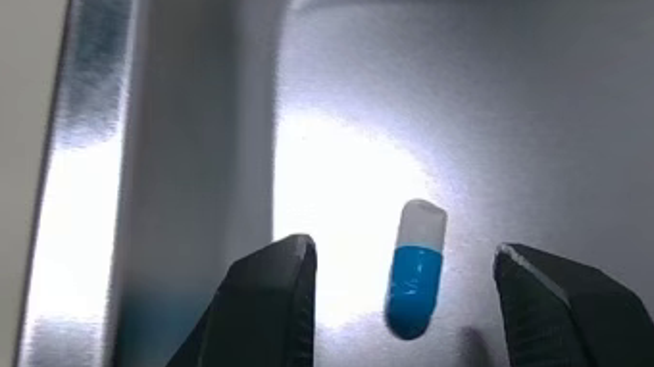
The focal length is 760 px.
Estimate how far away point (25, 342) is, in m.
0.09
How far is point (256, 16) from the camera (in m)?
0.14
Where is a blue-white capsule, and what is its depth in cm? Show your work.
Pixel: (422, 221)
Edges: (406, 339), (425, 202)
Apparent size = sqrt((425 - 406)**2 + (339 - 202)**2) = 138 px
Physical size ~ 2.4 cm
Depth = focal length * physical size / apparent size = 760 * 2.4 / 138 = 13.2 cm
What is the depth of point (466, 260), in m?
0.12
